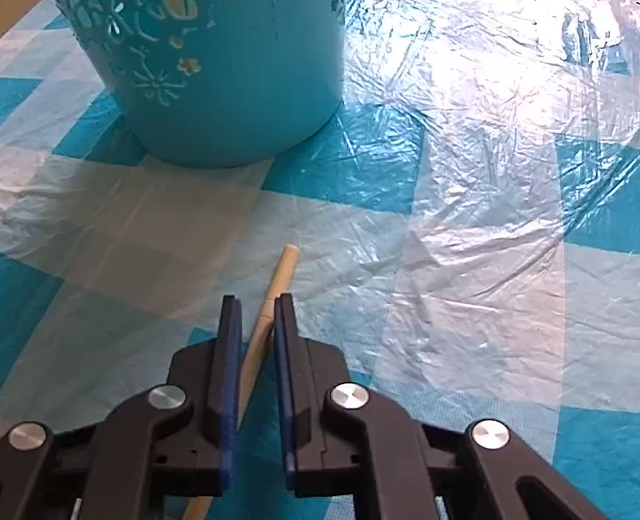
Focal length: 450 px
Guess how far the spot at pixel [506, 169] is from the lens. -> Roughly 15.8 centimeters from the viewpoint.
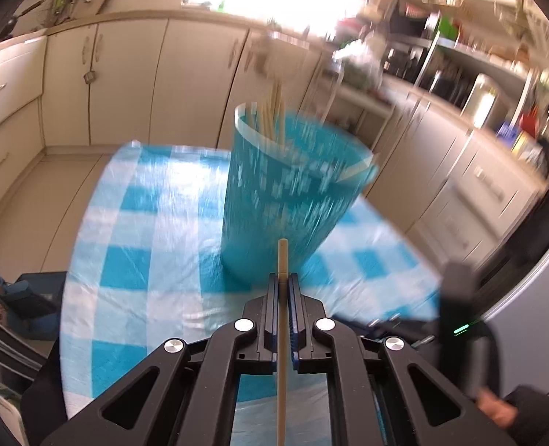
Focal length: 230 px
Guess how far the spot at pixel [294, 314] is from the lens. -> Roughly 8.7 centimeters from the viewpoint.
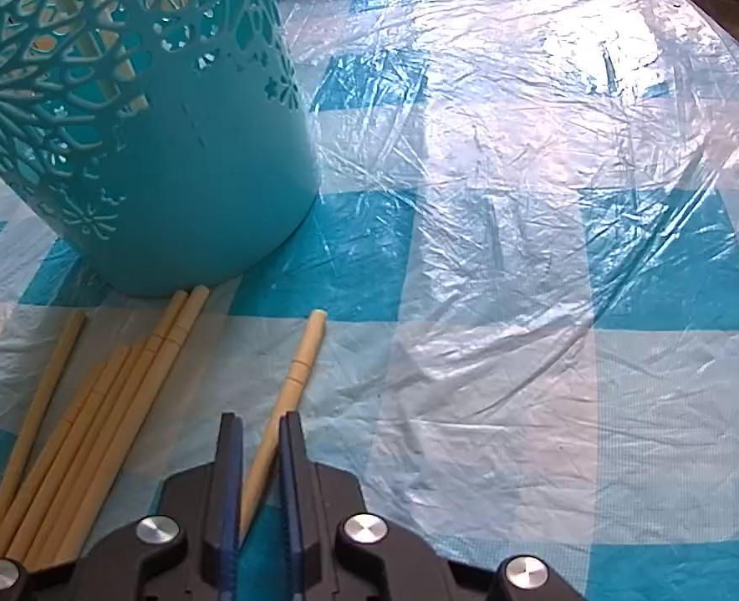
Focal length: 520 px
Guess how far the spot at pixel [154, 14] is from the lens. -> Roughly 9.8 centimeters from the viewpoint.
